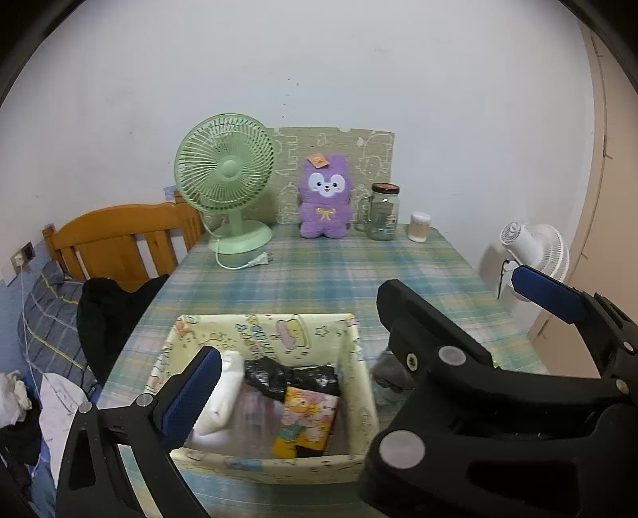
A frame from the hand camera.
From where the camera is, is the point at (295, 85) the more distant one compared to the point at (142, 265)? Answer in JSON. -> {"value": false}
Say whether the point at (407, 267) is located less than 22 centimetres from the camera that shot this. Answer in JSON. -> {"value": false}
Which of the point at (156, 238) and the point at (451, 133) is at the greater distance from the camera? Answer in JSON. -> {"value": "point at (156, 238)"}
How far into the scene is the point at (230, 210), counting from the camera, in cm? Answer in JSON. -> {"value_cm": 48.9}
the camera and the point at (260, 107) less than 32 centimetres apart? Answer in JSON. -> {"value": false}
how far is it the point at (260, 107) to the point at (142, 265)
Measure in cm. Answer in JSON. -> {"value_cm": 68.2}
